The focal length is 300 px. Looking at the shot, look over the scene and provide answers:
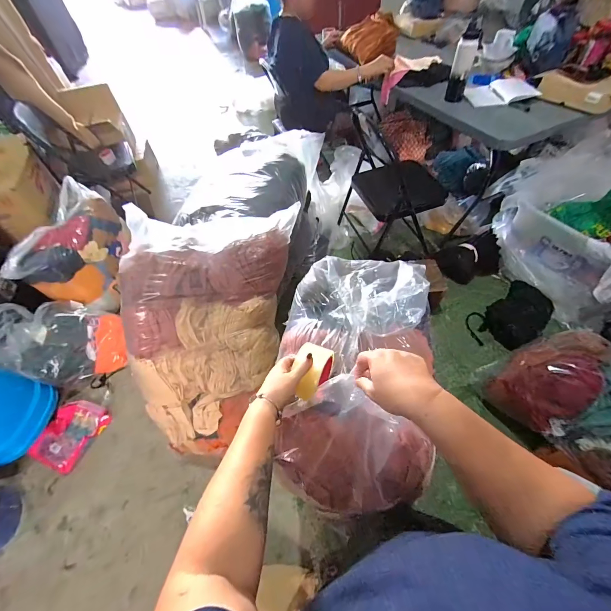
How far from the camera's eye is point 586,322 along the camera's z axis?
1.49 meters

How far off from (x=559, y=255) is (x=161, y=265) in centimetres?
172.5

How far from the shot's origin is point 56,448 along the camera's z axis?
1.26m

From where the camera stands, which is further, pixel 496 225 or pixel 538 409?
pixel 496 225

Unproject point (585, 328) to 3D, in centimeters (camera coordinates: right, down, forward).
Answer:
(131.2, 10.8, 138.3)

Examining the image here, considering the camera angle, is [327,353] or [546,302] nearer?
[327,353]

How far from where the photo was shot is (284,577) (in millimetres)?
981

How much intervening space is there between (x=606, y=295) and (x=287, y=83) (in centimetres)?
194.0

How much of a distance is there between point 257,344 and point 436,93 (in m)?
1.55

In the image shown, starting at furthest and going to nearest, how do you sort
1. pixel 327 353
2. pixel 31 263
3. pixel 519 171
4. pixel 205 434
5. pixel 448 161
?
pixel 448 161, pixel 519 171, pixel 31 263, pixel 205 434, pixel 327 353

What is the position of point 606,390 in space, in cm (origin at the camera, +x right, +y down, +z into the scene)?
(104.6, 29.5, 102.7)

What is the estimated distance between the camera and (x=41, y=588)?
3.499 feet

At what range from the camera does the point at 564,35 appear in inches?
53.48

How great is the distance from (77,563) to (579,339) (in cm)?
206.5

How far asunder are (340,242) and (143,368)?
139.4 centimetres

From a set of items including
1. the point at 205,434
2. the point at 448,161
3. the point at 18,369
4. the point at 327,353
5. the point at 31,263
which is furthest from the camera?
the point at 448,161

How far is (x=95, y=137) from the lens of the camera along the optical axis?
81.46 inches

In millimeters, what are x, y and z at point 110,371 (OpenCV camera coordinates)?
(-1006, 340, 1523)

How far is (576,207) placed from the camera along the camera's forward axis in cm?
136.5

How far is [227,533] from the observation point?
0.918 feet

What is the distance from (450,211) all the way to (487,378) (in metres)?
1.07

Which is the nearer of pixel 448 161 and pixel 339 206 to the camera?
pixel 339 206

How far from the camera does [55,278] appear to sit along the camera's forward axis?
1.46 metres
